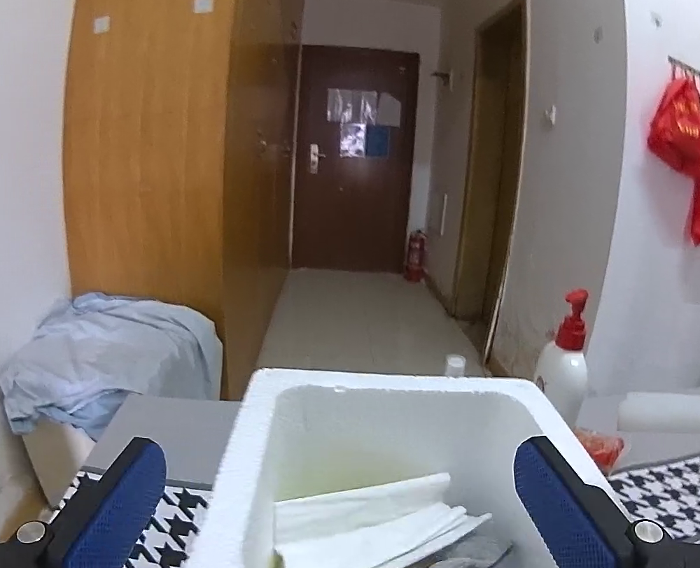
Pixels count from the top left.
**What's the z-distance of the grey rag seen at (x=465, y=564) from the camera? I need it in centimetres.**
About 18.8 centimetres

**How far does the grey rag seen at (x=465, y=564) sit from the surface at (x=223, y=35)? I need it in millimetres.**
About 1374 millimetres

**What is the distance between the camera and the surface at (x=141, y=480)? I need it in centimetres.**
About 9.0 centimetres

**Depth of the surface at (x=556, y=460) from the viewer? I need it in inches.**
About 3.6 inches

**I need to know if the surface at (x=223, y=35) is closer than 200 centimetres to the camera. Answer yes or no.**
Yes

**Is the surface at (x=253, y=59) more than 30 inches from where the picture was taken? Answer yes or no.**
Yes

